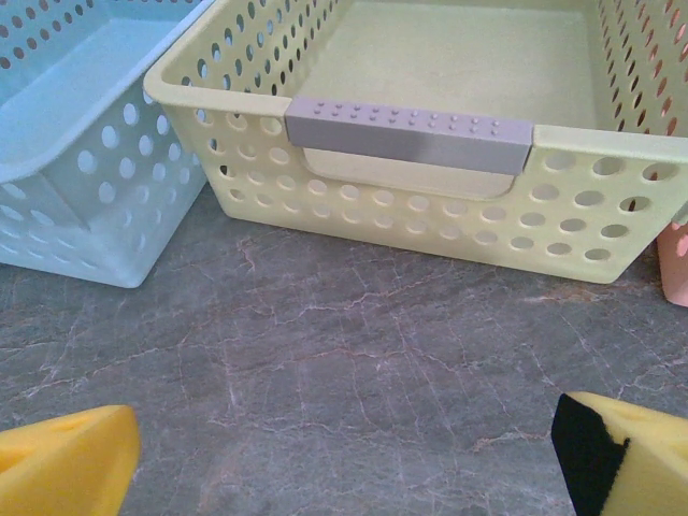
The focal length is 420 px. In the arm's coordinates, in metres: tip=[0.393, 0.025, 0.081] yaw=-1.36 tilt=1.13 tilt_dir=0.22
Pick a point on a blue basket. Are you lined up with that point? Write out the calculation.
Blue basket: at (101, 183)
Where the gripper would land if lowered vertically: (352, 482)
Gap right in the picture ≈ -0.092 m
Gap up in the picture ≈ 0.091 m
Picture right, in the arm's axes = (cos(yaw), sin(yaw)) = (cos(-1.36), sin(-1.36)) = (0.209, -0.978)
Picture up, in the arm's axes = (-sin(yaw), cos(yaw)) = (0.978, 0.209)
Move = gap right × picture right + gap up × picture up = -0.092 × (0.209, -0.978) + 0.091 × (0.978, 0.209) = (0.070, 0.109) m
Target = tip + move = (0.393, 0.025) + (0.070, 0.109) = (0.463, 0.134) m
Length of the move = √(0.070² + 0.109²) = 0.130 m
Lined up (within 0.02 m)? 0.130 ≥ 0.02, so no
